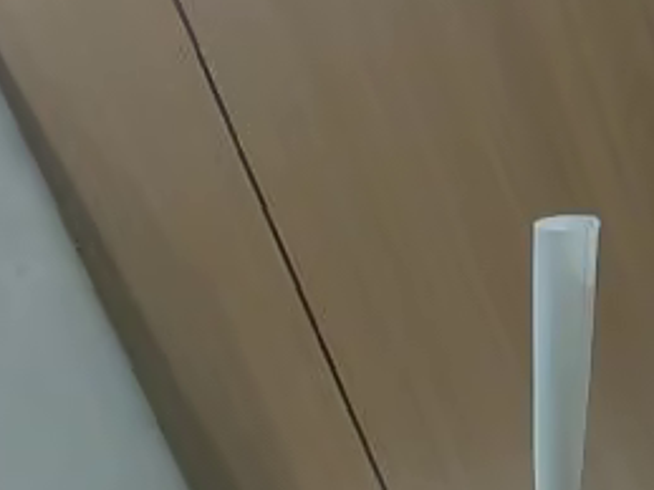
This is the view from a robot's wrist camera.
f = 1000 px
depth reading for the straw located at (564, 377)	13.4 cm.
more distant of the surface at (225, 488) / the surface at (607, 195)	The surface at (225, 488).
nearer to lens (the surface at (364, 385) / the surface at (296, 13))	The surface at (296, 13).
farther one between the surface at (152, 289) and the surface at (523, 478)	The surface at (152, 289).
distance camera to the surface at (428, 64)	46.2 cm.
